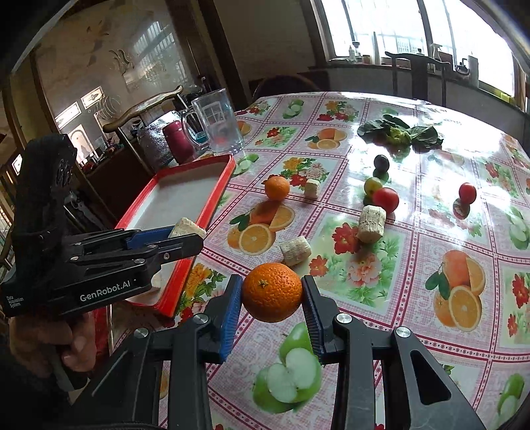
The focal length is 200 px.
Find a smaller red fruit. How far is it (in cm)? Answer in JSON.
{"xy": [385, 197], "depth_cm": 20.6}
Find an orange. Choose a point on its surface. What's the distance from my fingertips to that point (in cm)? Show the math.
Where the fingertips would meet: pixel (271, 283), depth ~ 12.9 cm
Orange: pixel (271, 293), depth ~ 10.2 cm
Forward = object depth - fingertip depth = 10.2 - 12.9 = -2.7 cm
Right of the fingertips ~ 0.0 cm
Down from the fingertips ~ -0.2 cm
Distance = sqrt(forward**2 + right**2 + down**2) = sqrt((-2.7)**2 + 0.0**2 + (-0.2)**2) = 2.7 cm
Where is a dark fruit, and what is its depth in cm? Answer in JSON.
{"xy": [381, 163], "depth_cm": 26.0}
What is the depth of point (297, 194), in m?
0.280
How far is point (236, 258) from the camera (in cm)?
22.9
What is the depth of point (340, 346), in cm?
6.4
